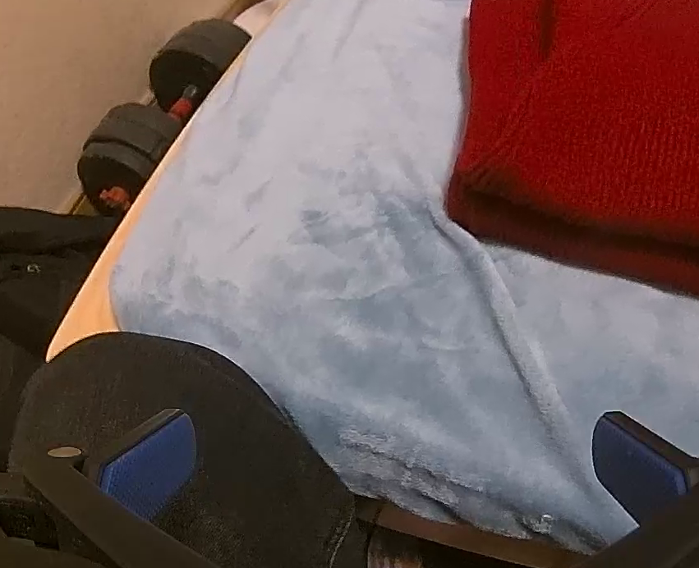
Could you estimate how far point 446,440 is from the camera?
1.025 ft

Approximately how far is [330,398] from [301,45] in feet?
1.057

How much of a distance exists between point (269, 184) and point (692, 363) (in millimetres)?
303

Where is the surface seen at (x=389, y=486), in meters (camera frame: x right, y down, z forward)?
(0.021, 0.111, 0.322)

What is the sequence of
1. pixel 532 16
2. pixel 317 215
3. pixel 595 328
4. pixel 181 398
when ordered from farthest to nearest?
1. pixel 532 16
2. pixel 317 215
3. pixel 595 328
4. pixel 181 398

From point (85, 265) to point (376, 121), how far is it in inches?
12.54

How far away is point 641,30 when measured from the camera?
0.393m

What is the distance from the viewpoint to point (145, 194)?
446mm

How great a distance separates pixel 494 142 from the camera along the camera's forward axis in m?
0.342

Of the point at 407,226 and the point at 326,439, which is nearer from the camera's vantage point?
the point at 326,439

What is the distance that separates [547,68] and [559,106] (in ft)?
0.123

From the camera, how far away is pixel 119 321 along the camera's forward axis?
368 millimetres

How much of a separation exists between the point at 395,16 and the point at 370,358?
0.335 m

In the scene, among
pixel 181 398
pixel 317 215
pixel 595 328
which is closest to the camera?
pixel 181 398

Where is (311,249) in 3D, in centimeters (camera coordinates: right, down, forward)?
(-2.4, -2.1, 38.0)

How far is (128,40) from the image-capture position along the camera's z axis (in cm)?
93.3

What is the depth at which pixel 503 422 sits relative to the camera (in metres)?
0.316

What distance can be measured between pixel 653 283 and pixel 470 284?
0.122 metres

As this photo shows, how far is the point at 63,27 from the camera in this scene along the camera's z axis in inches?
30.76

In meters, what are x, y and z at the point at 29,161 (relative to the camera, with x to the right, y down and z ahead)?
(-0.485, -0.180, 0.815)

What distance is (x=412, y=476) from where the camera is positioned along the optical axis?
1.037 feet

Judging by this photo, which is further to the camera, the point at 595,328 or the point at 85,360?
the point at 595,328

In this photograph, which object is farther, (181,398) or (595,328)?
(595,328)
